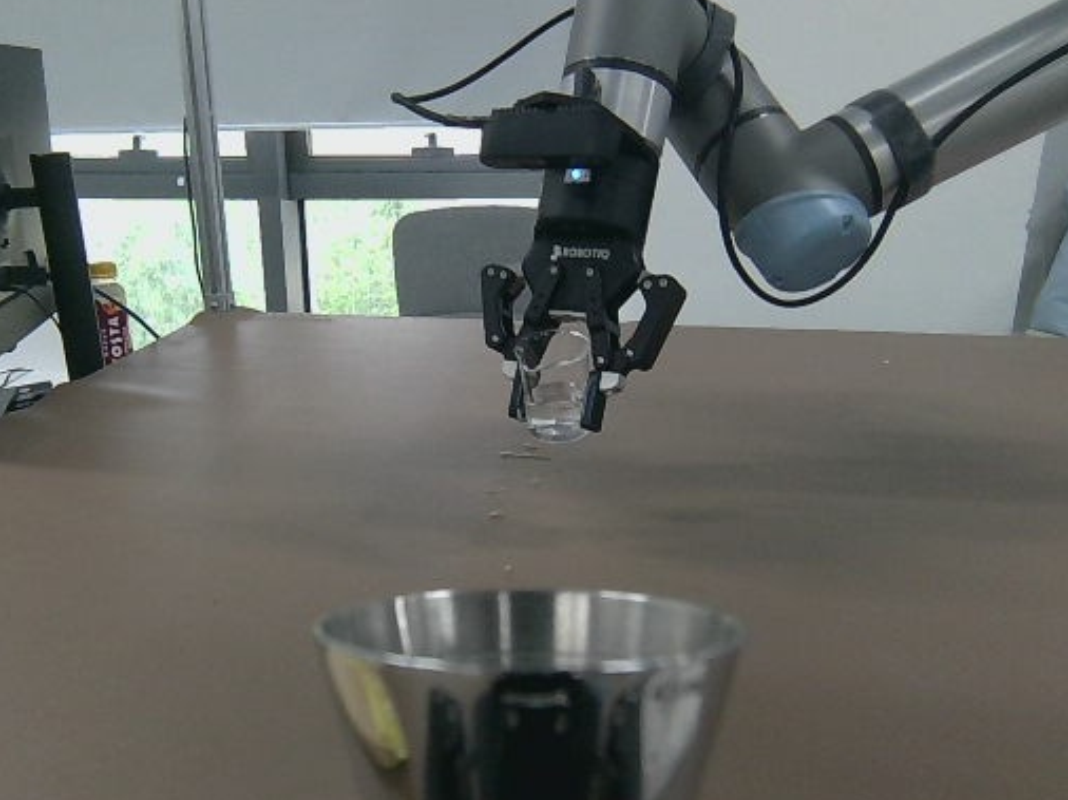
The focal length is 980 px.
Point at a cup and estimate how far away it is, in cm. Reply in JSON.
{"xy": [528, 729], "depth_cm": 8.8}
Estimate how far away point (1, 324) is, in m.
1.041
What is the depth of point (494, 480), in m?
0.771
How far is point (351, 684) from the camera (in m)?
0.098
